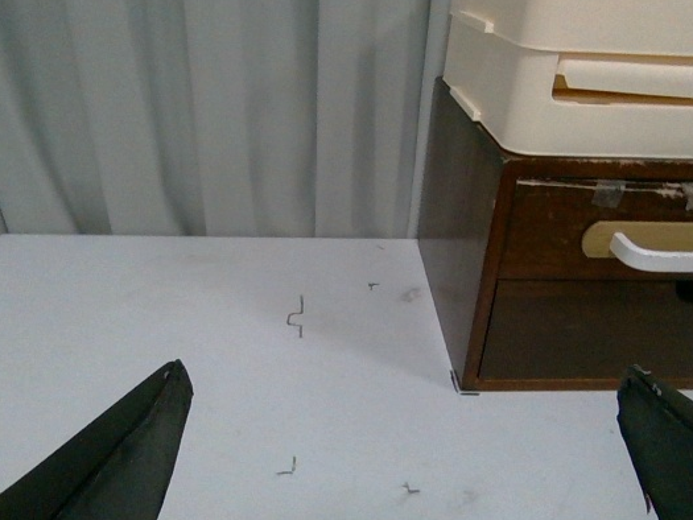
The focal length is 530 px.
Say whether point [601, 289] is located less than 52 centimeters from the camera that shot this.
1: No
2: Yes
2: Yes

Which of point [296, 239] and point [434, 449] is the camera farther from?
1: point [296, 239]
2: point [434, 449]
1: point [296, 239]

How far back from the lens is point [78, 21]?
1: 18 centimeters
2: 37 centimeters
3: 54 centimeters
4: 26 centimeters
3: 54 centimeters

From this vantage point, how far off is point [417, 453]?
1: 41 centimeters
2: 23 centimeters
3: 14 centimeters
1: 41 centimeters

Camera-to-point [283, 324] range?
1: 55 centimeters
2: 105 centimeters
1: 55 centimeters

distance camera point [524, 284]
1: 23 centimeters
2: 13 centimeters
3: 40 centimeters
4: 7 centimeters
3: 40 centimeters

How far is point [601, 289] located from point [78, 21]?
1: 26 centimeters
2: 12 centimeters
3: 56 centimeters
3: 56 centimeters

